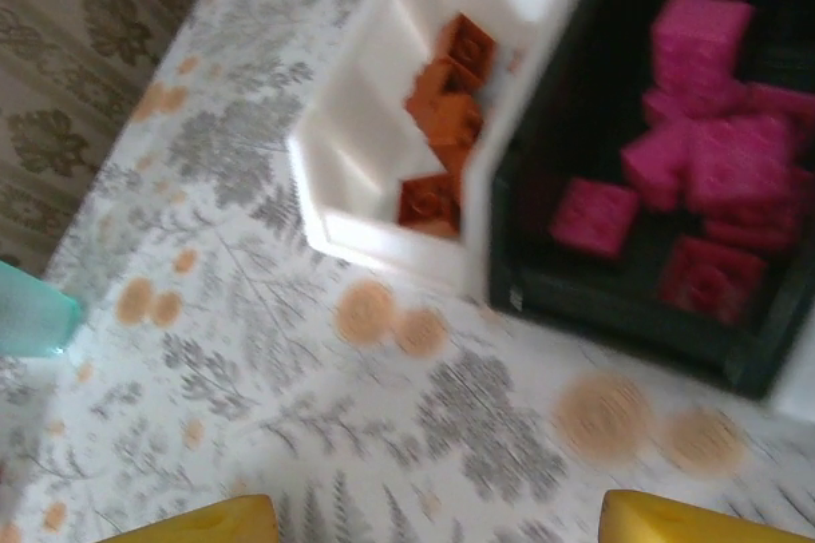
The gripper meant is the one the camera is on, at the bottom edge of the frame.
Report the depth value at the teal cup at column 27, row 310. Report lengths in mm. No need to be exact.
390
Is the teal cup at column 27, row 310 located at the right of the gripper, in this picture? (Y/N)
N
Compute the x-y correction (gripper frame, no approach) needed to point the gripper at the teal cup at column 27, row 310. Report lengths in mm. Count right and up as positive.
(-304, -86)
